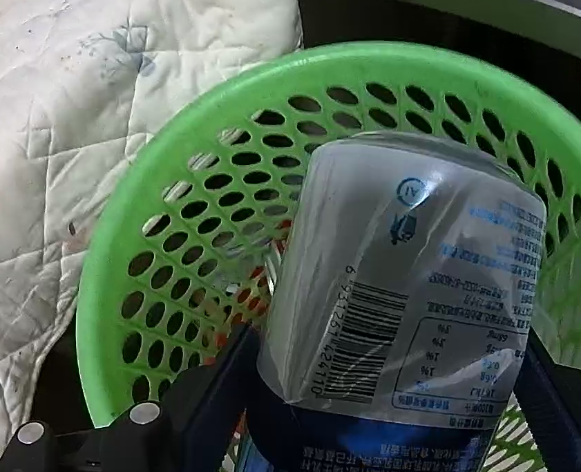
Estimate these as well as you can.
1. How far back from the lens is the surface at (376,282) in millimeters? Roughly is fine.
85 millimeters
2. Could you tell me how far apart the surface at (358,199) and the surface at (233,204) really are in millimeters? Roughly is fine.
199 millimeters
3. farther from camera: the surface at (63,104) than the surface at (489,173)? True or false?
true
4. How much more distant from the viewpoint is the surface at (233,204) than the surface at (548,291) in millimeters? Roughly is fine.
67 millimeters
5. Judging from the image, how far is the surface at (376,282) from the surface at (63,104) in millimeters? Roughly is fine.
235 millimeters
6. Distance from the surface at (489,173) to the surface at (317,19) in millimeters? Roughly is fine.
260 millimeters
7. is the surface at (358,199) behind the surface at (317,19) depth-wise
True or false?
false
